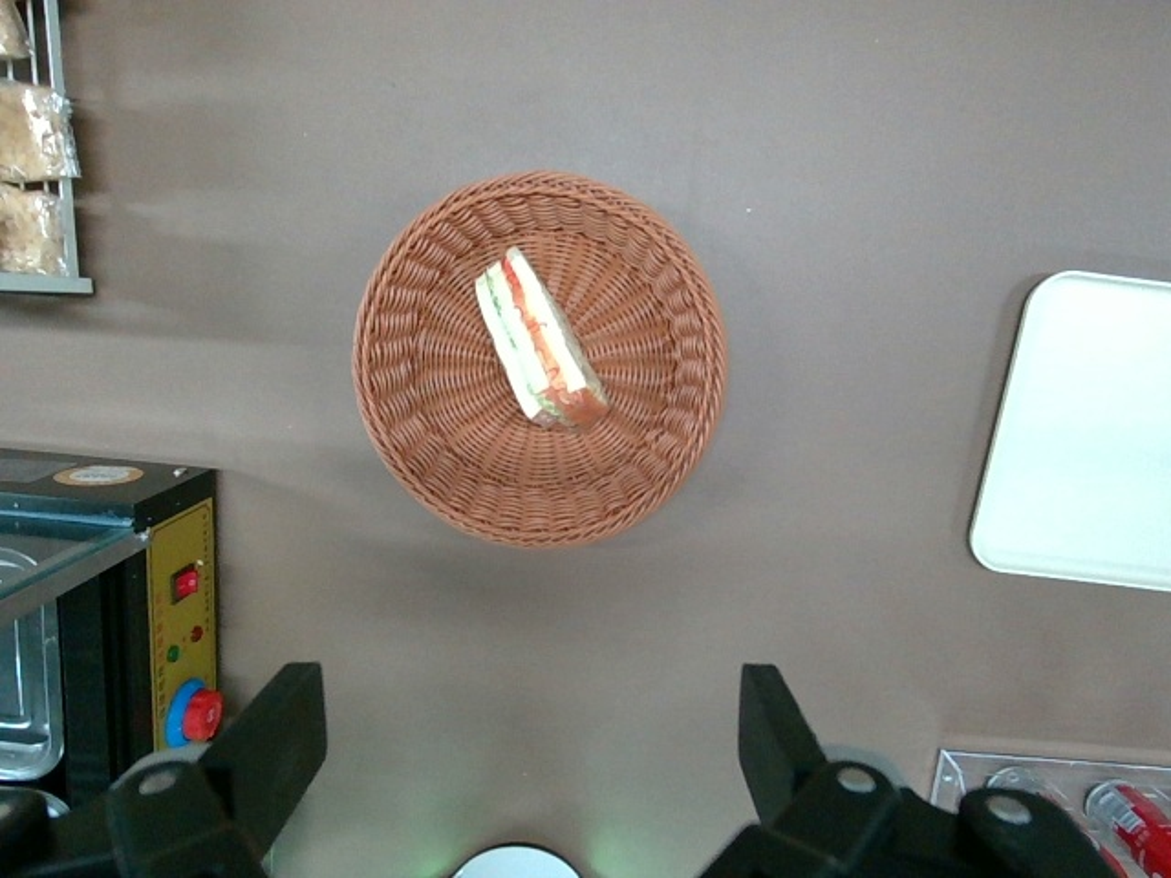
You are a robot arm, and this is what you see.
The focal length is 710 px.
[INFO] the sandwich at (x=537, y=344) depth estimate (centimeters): 50
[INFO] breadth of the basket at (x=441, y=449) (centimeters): 29
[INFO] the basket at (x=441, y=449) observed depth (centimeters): 61
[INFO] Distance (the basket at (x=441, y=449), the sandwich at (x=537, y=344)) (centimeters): 16
